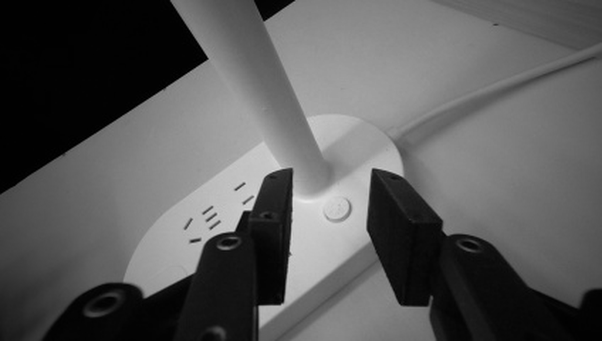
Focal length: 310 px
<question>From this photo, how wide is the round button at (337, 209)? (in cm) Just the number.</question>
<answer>1.4</answer>
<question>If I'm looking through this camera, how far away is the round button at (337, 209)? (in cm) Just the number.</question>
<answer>16.0</answer>
